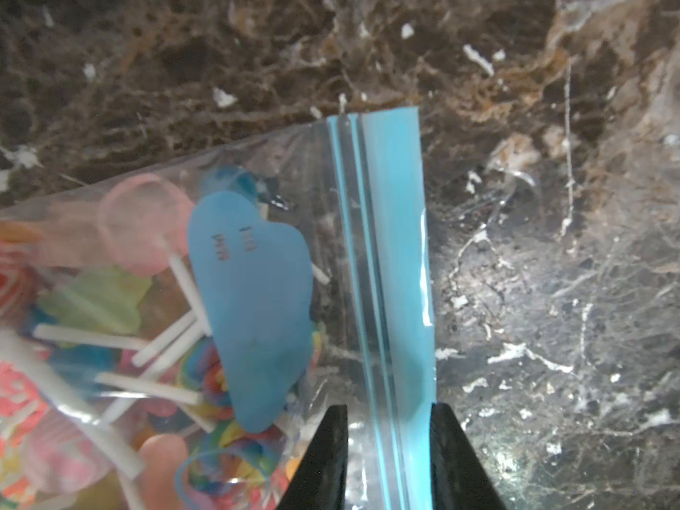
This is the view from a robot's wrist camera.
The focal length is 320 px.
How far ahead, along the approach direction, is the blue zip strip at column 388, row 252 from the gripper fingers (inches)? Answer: 0.9 inches
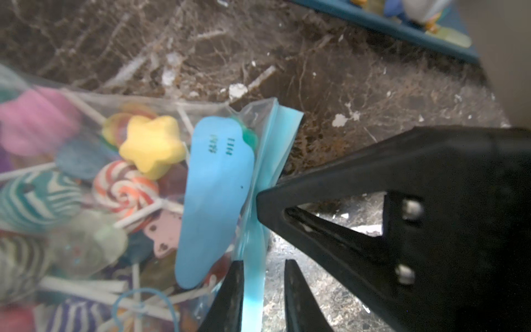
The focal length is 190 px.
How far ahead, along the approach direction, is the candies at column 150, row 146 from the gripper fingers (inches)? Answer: 0.4 inches
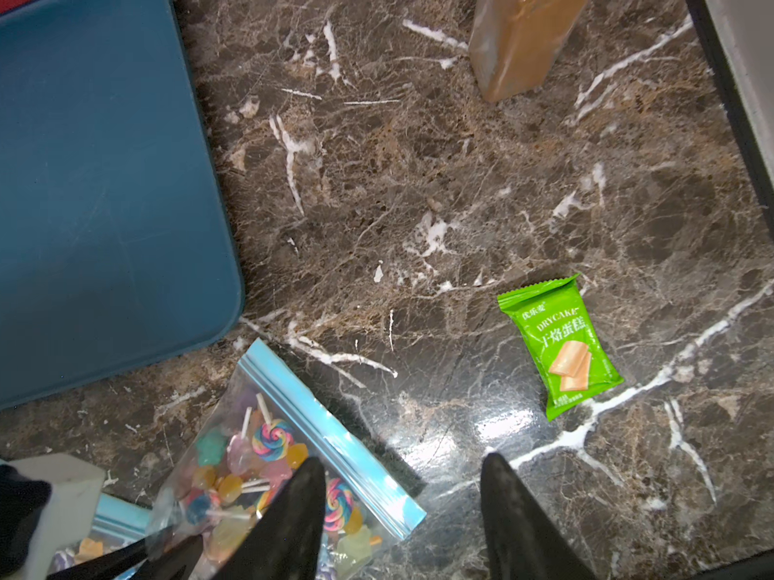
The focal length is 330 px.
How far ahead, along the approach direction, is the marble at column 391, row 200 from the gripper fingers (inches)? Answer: 6.6 inches
